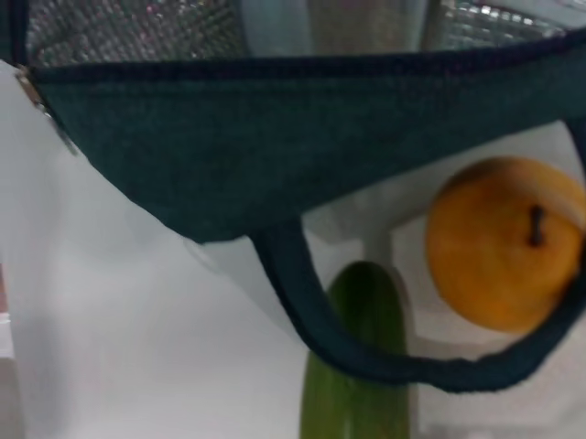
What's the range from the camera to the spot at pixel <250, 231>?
16.6cm, roughly.
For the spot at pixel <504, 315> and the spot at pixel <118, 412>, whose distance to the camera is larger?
The spot at pixel <118, 412> is farther.
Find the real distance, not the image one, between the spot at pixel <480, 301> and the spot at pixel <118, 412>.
18.7cm
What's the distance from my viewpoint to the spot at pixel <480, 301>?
It's 22.7cm away.
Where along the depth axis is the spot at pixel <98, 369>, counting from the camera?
The camera is 29.1cm from the spot at pixel <98, 369>.
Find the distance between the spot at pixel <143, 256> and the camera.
Approximately 29.8cm.
